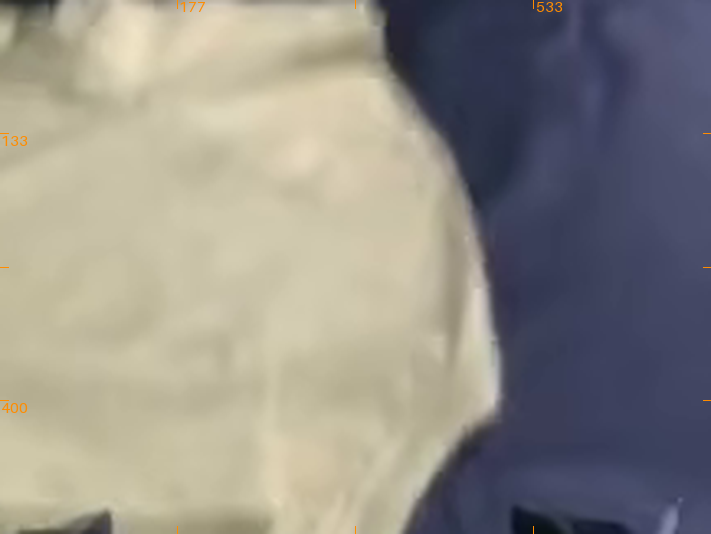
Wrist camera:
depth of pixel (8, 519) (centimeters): 31.6
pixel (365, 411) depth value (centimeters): 36.0
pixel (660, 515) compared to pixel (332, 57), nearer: pixel (660, 515)
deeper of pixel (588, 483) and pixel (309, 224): pixel (309, 224)
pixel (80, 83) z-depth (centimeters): 48.8
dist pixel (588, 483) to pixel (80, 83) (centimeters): 28.8
